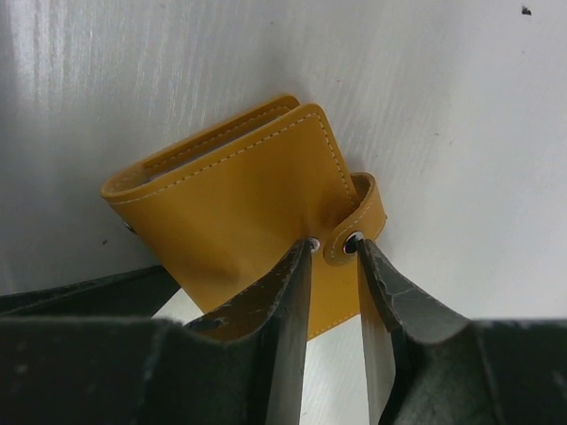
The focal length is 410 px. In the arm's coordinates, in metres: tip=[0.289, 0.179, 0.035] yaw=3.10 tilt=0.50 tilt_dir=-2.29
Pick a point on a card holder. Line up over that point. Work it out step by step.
Card holder: pixel (249, 189)
Where the gripper would land: (330, 242)
Gap right in the image: about -0.027 m
Gap up in the image: about 0.025 m
Image right, in the arm's axes = (cos(yaw), sin(yaw)) = (cos(3.10), sin(3.10)) = (-0.999, 0.042)
Image up, in the arm's axes = (-sin(yaw), cos(yaw)) = (-0.042, -0.999)
Move = gap right * image right + gap up * image up = -0.027 * (-0.999, 0.042) + 0.025 * (-0.042, -0.999) = (0.026, -0.026) m
Goal = tip + move = (0.289, 0.179) + (0.026, -0.026) = (0.315, 0.153) m
Distance to move = sqrt(0.026^2 + (-0.026)^2) = 0.037 m
Lined up to begin with (within 0.02 m)? 0.037 >= 0.02, so no
